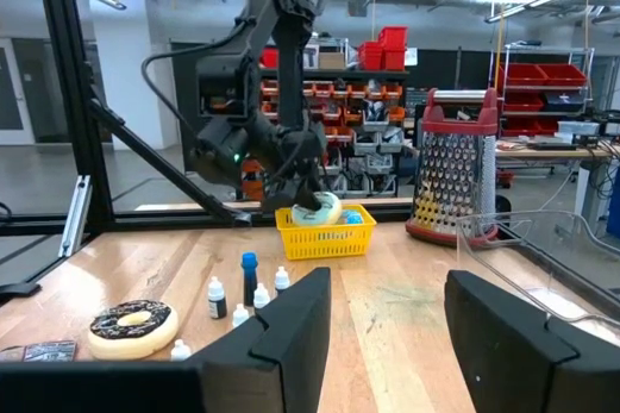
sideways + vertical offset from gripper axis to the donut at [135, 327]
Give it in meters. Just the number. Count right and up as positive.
-0.218, -0.178
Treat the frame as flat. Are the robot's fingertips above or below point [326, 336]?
above
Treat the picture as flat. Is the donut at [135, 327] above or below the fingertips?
below
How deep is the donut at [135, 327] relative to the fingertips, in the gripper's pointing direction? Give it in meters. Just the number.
0.215
